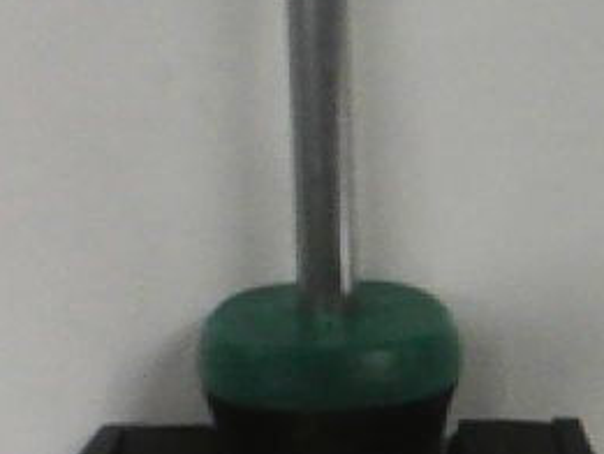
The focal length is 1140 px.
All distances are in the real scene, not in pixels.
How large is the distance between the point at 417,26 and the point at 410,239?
23 mm

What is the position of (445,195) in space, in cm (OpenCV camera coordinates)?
(1.6, -0.3, 12.5)

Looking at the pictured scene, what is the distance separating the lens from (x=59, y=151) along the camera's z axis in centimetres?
12.2

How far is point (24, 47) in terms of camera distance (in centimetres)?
11.9

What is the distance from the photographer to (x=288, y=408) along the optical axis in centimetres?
10.6

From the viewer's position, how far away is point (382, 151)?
124 mm

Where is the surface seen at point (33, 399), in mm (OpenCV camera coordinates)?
(-30, 19, 128)

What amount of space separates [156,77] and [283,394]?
0.037 metres

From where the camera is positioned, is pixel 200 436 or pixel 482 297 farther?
pixel 482 297

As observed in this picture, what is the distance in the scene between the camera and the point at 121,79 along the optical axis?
0.120 metres

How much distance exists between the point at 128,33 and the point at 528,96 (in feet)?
0.141

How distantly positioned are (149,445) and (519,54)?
56 mm

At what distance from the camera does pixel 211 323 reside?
0.378 feet

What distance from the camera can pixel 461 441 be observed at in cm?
10.4

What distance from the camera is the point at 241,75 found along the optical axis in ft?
0.396

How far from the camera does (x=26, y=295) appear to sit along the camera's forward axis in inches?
4.94

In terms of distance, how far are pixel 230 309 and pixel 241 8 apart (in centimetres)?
3.1

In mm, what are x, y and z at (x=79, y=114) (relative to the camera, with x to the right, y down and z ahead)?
(-23, -12, 121)
